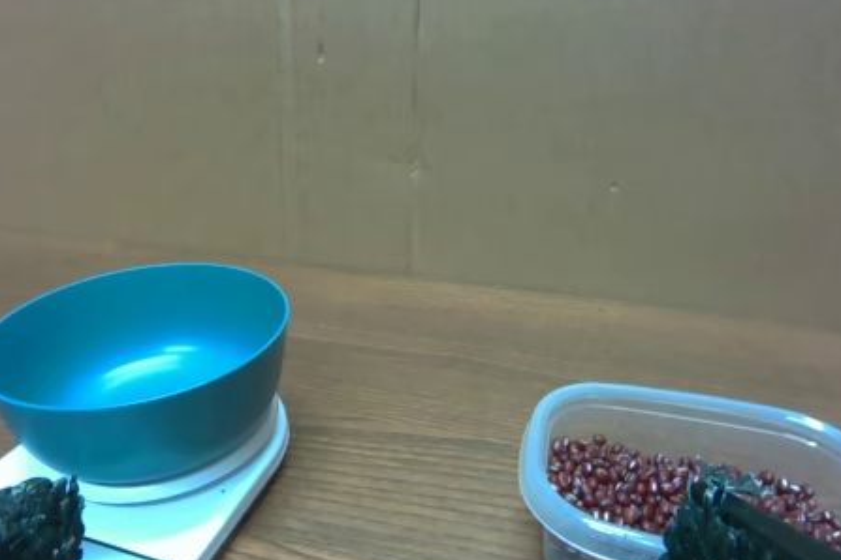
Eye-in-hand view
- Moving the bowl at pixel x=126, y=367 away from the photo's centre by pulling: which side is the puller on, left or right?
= left
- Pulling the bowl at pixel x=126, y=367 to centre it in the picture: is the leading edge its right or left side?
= right
